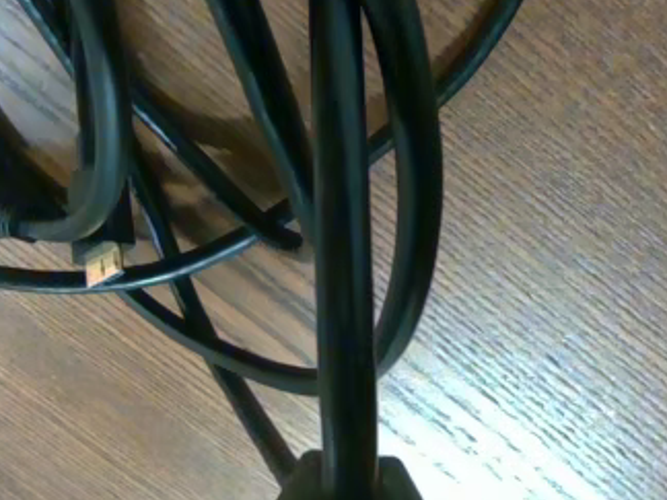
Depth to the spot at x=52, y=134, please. ~7.1 in.
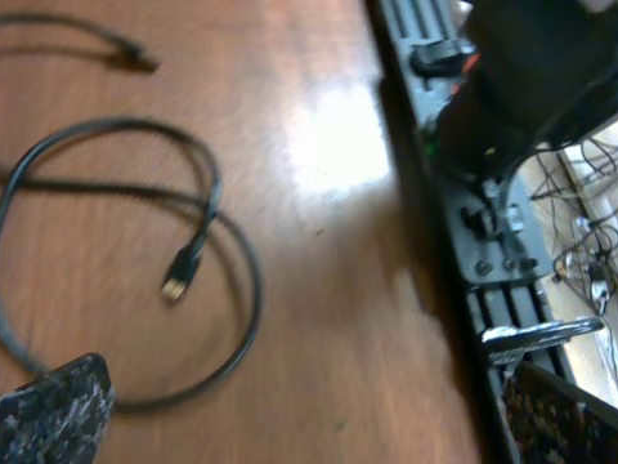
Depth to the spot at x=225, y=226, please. ~10.7 in.
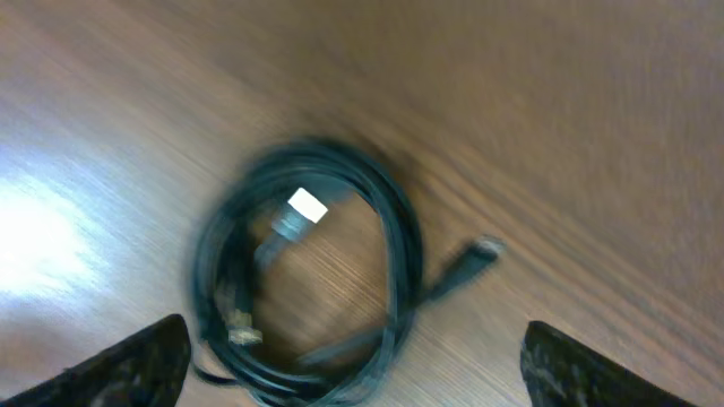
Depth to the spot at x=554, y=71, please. ~8.9 in.
